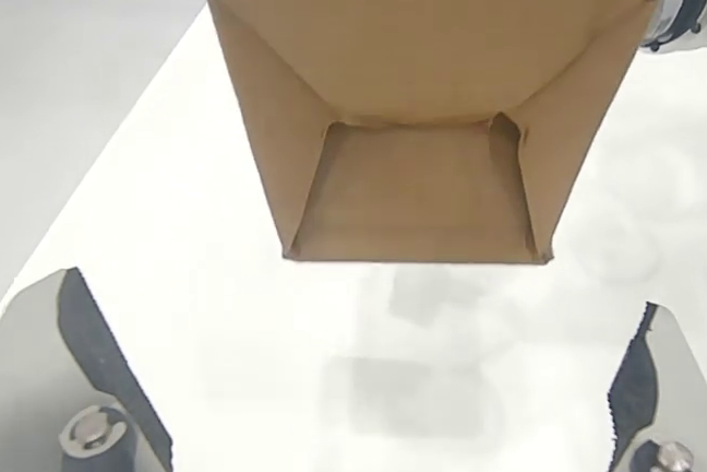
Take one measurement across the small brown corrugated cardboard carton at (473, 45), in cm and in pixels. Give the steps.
Physical span: about 7.6 cm
Opposite edges: (222, 45), (637, 45)
Span in pixels = 637 - 222 = 415 px
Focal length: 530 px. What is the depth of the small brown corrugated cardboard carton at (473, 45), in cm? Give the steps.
Depth = focal length * physical span / span in pixels = 530 * 7.6 / 415 = 9.7 cm
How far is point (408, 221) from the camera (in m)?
0.144
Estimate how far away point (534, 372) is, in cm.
36.1
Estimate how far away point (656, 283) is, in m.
0.409
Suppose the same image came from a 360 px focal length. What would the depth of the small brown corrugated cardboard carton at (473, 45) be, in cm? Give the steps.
Depth = focal length * physical span / span in pixels = 360 * 7.6 / 415 = 6.6 cm
